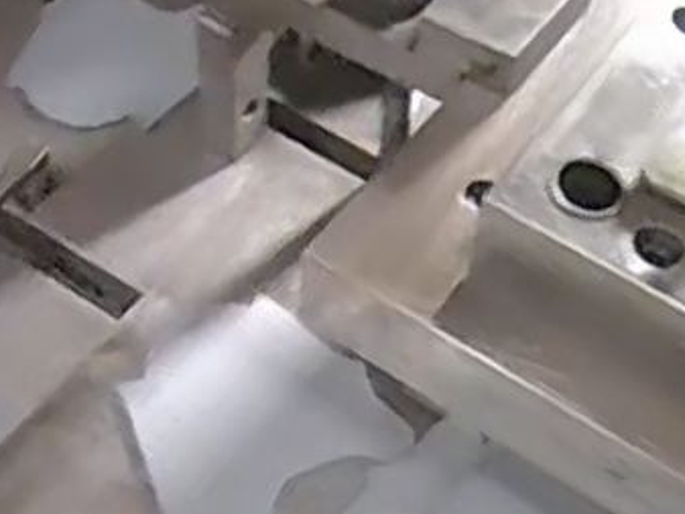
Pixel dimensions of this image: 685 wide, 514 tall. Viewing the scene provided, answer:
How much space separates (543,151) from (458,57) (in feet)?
0.377

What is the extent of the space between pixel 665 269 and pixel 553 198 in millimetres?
50

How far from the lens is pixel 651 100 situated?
50.9 centimetres

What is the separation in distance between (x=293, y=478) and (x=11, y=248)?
0.209 m

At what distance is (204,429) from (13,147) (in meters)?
0.217

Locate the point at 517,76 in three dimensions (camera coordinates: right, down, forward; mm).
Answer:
(83, -85, 593)

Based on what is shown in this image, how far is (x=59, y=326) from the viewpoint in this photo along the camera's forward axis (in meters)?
0.668

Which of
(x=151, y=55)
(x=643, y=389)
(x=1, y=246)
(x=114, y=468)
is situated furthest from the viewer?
(x=151, y=55)

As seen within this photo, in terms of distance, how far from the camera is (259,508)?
2.001 ft

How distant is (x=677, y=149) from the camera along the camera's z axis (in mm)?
489

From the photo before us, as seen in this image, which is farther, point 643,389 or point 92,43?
point 92,43

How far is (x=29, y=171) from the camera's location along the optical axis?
726 millimetres

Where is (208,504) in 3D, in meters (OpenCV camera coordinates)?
(-0.065, 0.120, 0.609)

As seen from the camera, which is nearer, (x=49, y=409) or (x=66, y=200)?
(x=49, y=409)

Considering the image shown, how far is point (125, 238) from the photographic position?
711 mm

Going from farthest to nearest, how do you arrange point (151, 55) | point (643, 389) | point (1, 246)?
point (151, 55) > point (1, 246) > point (643, 389)

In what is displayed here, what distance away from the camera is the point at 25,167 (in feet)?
2.381

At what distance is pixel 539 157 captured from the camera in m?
0.490

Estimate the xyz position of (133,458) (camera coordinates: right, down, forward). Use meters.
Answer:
(-0.102, 0.098, 0.619)

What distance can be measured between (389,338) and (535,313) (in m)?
0.064

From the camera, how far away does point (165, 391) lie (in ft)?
2.120

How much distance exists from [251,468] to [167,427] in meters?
0.047

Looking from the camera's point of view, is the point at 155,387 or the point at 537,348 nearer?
the point at 537,348
